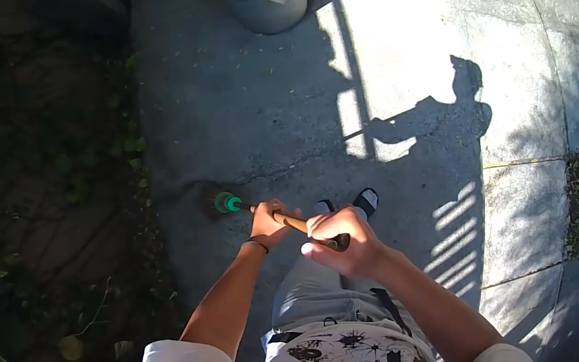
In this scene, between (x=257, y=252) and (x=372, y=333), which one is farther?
(x=257, y=252)

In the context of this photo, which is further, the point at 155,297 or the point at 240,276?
the point at 155,297

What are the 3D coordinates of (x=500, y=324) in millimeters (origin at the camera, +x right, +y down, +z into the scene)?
(1578, 1003, 1459)

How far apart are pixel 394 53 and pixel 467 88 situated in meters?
0.463

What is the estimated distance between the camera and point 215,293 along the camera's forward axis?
444 mm

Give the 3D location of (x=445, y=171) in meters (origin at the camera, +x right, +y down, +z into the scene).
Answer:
(0.807, -0.069, 1.318)

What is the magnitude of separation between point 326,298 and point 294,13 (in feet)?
4.017

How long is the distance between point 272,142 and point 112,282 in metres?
1.063

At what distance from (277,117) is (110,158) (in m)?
1.023

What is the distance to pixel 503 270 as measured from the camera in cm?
145.3

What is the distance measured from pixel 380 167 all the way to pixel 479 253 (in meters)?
0.779

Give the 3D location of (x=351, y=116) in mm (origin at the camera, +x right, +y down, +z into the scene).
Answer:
(299, -319, 1347)

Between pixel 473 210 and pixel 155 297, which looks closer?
pixel 473 210

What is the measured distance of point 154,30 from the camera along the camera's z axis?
1.378m

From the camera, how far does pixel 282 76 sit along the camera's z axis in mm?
1390

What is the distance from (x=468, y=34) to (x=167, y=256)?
7.699 ft

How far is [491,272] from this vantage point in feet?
4.826

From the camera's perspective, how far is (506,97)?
1.408m

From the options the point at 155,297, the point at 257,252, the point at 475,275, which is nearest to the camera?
the point at 257,252

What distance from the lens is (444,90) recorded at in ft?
4.240

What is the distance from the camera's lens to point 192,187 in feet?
4.785

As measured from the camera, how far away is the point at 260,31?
133.4cm

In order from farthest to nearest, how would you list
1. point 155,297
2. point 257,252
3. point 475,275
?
point 155,297 → point 475,275 → point 257,252
